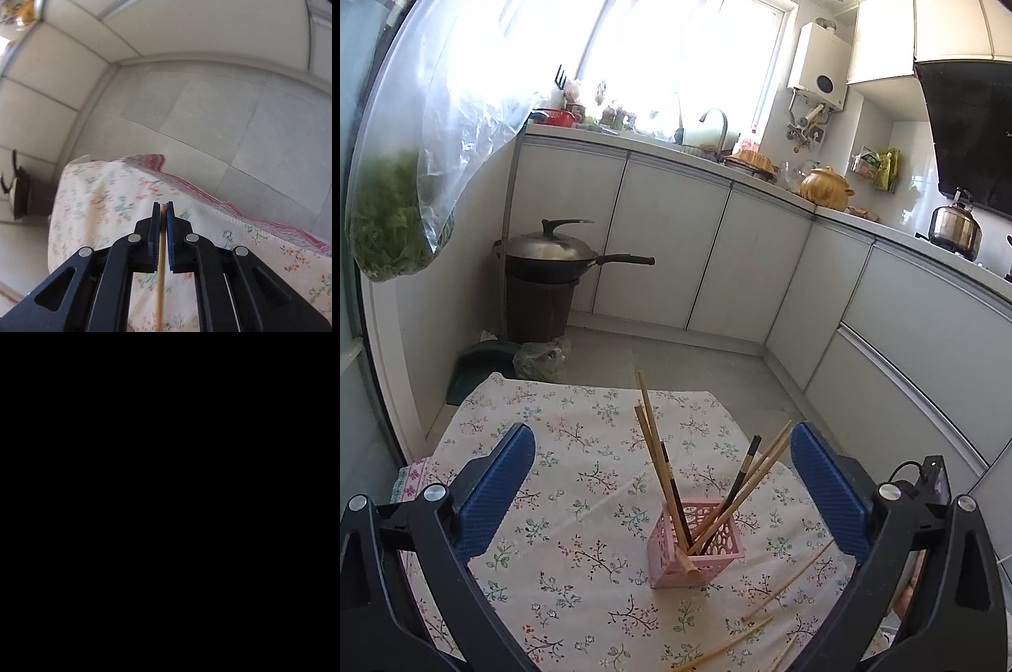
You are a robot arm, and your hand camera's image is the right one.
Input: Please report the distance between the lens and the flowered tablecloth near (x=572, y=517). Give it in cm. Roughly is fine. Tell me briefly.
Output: 34 cm.
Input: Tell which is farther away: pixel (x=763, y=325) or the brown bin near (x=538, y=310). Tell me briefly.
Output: That's pixel (x=763, y=325).
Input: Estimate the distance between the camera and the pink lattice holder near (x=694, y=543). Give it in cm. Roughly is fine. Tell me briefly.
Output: It's 30 cm away.
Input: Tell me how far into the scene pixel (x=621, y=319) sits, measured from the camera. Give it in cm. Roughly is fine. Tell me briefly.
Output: About 131 cm.
